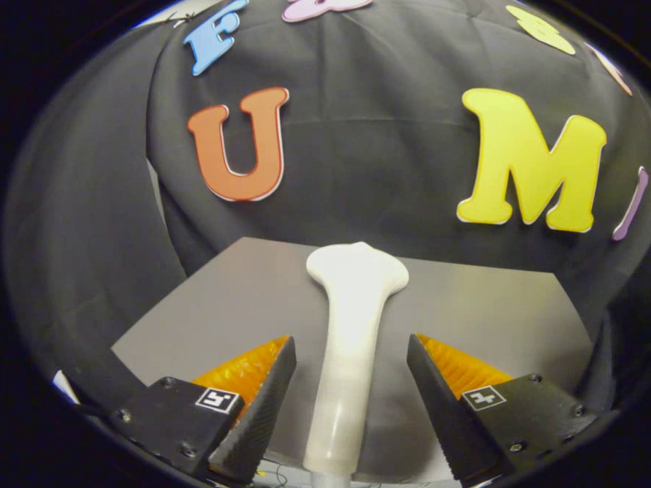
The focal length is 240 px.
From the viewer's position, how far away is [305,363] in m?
0.164

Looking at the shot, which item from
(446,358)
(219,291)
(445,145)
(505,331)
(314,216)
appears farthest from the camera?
(314,216)

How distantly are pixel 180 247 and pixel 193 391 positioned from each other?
0.742m

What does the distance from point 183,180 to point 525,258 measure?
36.42 inches

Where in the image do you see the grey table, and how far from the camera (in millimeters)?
[494, 310], 183 millimeters

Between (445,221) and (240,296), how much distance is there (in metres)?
0.423

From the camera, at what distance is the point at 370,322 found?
0.548 feet

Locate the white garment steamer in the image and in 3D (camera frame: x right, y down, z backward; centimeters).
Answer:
(351, 332), at (1.7, 7.3, -15.8)

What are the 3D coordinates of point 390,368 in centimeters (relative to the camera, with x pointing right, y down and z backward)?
(4.6, 10.9, -15.0)

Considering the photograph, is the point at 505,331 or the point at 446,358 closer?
the point at 446,358

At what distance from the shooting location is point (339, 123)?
411 mm

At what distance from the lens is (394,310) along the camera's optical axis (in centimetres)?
21.0

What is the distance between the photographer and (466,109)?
12.50 inches

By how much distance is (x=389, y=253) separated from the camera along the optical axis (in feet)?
1.748

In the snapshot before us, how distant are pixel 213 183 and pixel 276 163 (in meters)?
0.203

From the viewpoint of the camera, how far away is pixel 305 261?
1.024 feet

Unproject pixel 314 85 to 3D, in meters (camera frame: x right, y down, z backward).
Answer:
(-0.036, -0.372, -0.373)

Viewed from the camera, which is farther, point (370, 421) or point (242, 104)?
point (242, 104)

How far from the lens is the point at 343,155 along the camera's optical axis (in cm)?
44.6
